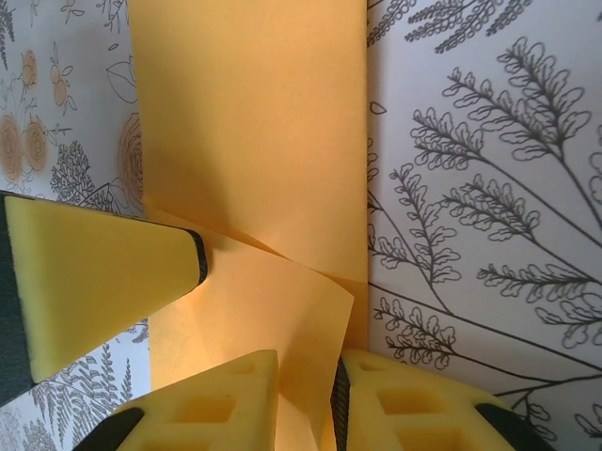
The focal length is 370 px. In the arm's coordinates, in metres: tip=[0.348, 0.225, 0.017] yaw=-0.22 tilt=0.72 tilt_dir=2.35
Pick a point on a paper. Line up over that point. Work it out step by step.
Paper: pixel (254, 122)
Where the gripper would land: (309, 364)
Offset right in the picture ≈ -0.016 m
Offset up in the picture ≈ 0.063 m
Picture right, in the arm's axes = (cos(yaw), sin(yaw)) = (cos(-0.22), sin(-0.22)) = (0.976, -0.218)
Picture up, in the arm's axes = (-sin(yaw), cos(yaw)) = (0.218, 0.976)
Move = offset right × picture right + offset up × picture up = -0.016 × (0.976, -0.218) + 0.063 × (0.218, 0.976) = (-0.002, 0.065) m
Goal = tip + move = (0.348, 0.225) + (-0.002, 0.065) = (0.346, 0.290) m
Distance to move = √((-0.002)² + 0.065²) = 0.065 m
Lined up before moving (within 0.02 m)? 0.065 ≥ 0.02, so no
